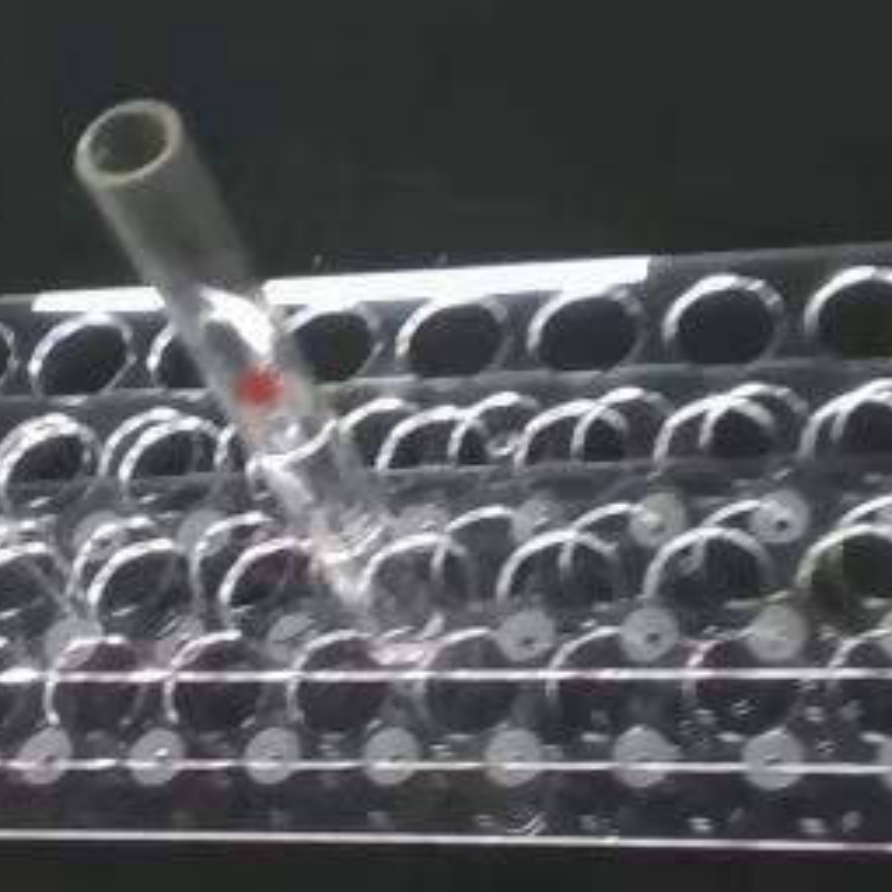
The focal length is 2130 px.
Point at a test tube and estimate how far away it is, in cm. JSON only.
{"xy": [145, 173], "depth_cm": 29.5}
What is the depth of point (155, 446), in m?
0.381
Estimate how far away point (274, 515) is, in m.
0.375
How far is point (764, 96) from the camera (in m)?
0.476
